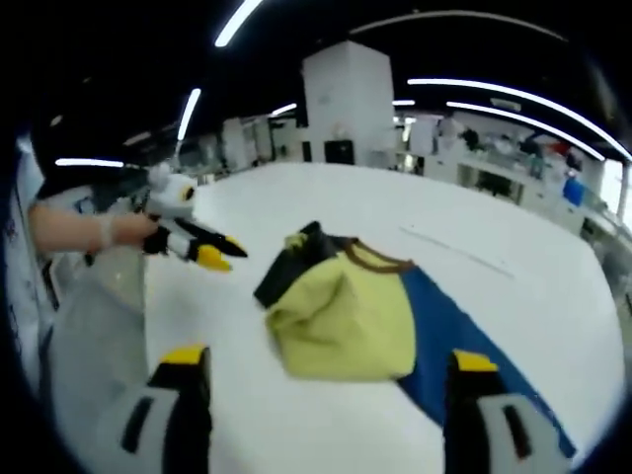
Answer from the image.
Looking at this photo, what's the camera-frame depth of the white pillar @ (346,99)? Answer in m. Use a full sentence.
The image puts the white pillar @ (346,99) at a depth of 2.202m.
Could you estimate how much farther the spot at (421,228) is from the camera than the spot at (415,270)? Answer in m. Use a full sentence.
Behind the spot at (415,270), at a greater camera distance, sits the spot at (421,228), by 0.134m.
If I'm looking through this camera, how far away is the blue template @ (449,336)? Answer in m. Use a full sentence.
Measured from the camera, the blue template @ (449,336) is 0.212m away.
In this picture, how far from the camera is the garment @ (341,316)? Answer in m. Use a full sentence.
By my estimate, the garment @ (341,316) is 0.232m from the camera.
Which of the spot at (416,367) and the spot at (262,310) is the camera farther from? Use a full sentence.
In this photo, of the spot at (416,367) and the spot at (262,310), the more distant one is the spot at (262,310).
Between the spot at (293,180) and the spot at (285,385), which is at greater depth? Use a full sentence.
Of the spot at (293,180) and the spot at (285,385), the one sitting further away is the spot at (293,180).
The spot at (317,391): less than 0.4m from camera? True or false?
True.
